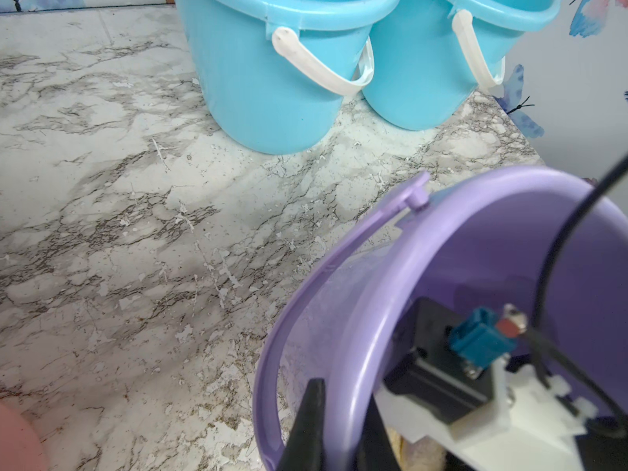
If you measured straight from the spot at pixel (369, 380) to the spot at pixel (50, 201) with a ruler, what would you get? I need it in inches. 13.7 inches
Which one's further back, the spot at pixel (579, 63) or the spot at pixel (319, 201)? The spot at pixel (579, 63)
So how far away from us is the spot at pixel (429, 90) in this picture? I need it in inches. 12.8 inches
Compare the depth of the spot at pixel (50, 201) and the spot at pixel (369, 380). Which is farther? The spot at pixel (50, 201)
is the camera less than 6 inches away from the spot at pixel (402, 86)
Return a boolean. False
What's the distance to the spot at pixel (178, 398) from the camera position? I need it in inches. 9.2 inches
